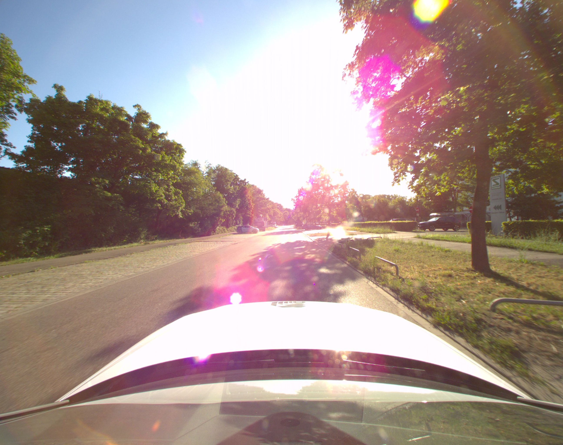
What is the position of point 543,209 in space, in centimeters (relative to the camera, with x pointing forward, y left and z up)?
(2412, -2956, 134)

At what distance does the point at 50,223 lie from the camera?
13.2m

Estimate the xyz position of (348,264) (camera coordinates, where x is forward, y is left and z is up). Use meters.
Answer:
(7.67, -2.30, -1.55)

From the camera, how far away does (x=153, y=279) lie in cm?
644

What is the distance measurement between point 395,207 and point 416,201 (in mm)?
7999

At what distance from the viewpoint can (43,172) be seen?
14.6m

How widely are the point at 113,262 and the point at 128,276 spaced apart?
418cm

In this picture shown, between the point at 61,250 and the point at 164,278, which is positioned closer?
the point at 164,278

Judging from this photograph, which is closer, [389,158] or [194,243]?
[389,158]

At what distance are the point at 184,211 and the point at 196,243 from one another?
714 cm

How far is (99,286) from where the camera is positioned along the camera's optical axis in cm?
607

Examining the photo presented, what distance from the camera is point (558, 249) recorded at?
775cm

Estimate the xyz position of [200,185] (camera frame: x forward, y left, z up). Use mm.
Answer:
(29582, 11894, 4891)

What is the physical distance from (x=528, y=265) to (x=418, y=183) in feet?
12.4

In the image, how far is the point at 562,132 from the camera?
3941 millimetres

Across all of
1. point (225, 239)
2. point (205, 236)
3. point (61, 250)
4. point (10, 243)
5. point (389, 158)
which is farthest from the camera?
point (205, 236)

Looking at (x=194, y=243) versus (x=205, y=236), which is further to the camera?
(x=205, y=236)

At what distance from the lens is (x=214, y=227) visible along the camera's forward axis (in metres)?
34.0

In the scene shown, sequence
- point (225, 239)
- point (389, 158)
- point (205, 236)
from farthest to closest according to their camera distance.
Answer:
point (205, 236)
point (225, 239)
point (389, 158)

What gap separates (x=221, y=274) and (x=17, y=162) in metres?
18.7

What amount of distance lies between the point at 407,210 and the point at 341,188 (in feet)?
114

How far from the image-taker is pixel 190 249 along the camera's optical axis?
14786mm

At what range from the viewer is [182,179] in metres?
26.6
